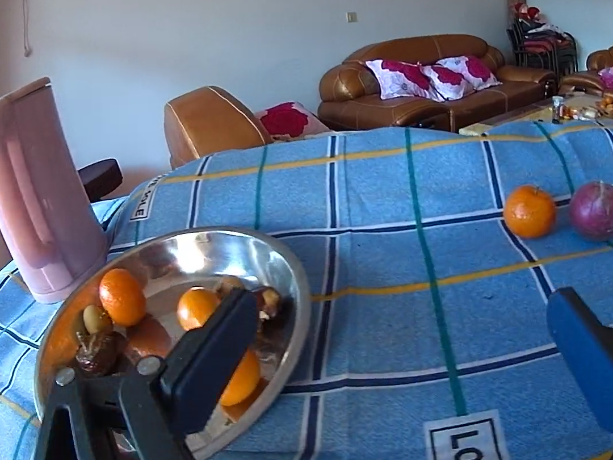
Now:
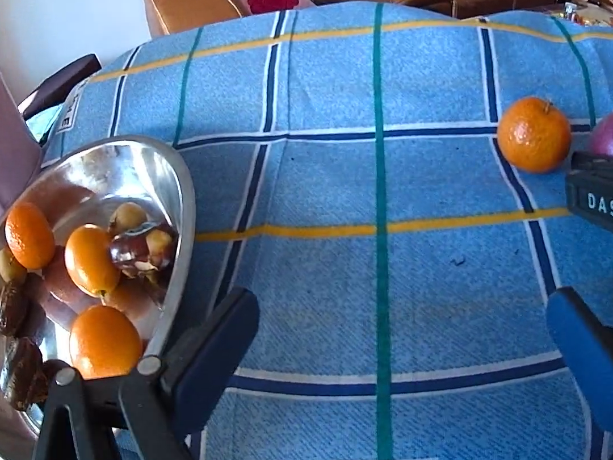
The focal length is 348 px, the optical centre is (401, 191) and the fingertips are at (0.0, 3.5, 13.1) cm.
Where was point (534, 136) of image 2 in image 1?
[529, 211]
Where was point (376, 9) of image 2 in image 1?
[405, 134]
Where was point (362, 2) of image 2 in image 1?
[393, 128]
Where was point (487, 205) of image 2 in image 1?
[503, 261]
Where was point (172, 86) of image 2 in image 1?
[247, 191]
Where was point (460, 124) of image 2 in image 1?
[476, 212]
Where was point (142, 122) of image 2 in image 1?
[220, 219]
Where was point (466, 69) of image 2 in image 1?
[476, 172]
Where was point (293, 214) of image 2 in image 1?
[368, 280]
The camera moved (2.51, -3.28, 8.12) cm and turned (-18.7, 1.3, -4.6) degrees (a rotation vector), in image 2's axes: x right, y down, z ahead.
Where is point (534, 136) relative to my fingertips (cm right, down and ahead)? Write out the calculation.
In image 1: (529, 211)
Lens distortion: too large to triangulate
Depth by eye ≈ 18.6 cm
Right of the camera ≈ 7.6 cm
Down from the camera ≈ -3.2 cm
Offset = (right, down, depth) - fingertips = (7.6, -3.2, 18.6) - (0.0, 3.5, 13.1) = (7.6, -6.7, 5.5) cm
Between the fingers? no
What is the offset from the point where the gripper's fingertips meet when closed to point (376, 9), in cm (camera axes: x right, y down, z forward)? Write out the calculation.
In image 1: (405, 134)
Lens distortion: too large to triangulate
Depth by eye ≈ 24.0 cm
Right of the camera ≈ -2.0 cm
Down from the camera ≈ -14.0 cm
Offset = (right, down, depth) - fingertips = (-2.0, -14.0, 24.0) - (0.0, 3.5, 13.1) = (-2.0, -17.5, 10.9) cm
Between the fingers? no
